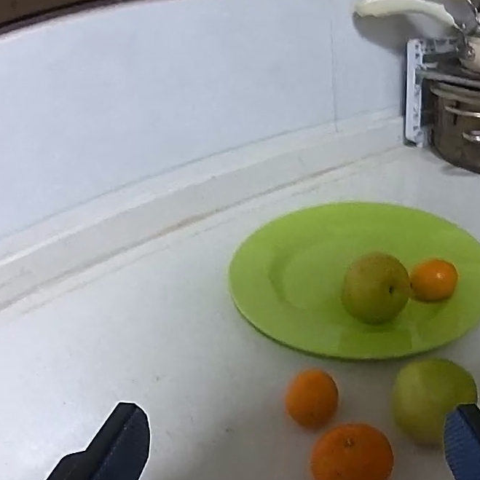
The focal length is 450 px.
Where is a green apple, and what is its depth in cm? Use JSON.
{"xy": [429, 388], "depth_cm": 22.5}
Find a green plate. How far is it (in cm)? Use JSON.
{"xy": [287, 273], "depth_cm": 38.7}
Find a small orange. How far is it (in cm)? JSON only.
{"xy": [352, 461], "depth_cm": 20.6}
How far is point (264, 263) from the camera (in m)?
0.39
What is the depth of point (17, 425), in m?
0.27
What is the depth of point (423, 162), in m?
0.60
